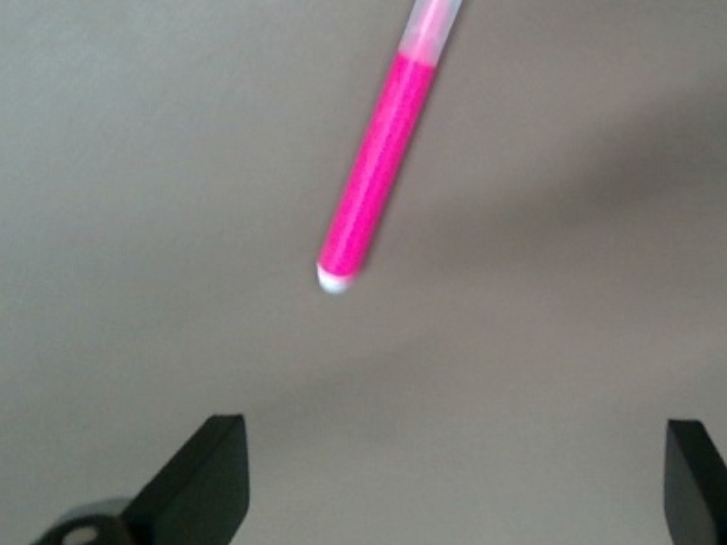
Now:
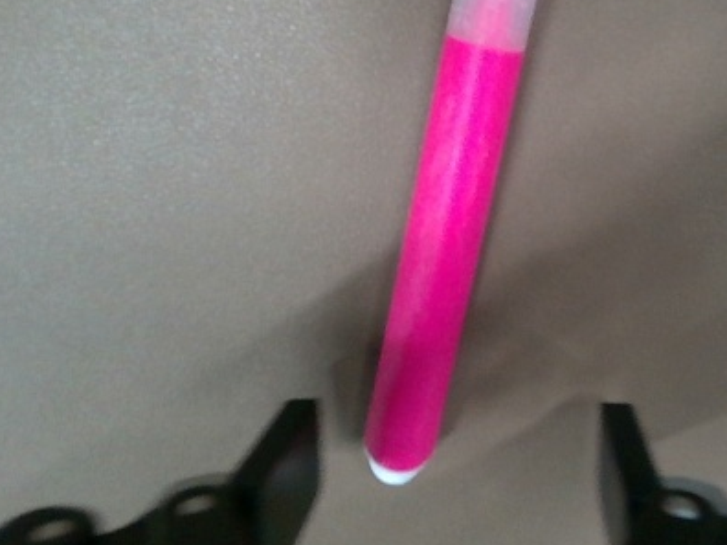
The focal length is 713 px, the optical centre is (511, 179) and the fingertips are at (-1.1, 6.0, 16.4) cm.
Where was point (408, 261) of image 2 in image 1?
[359, 164]
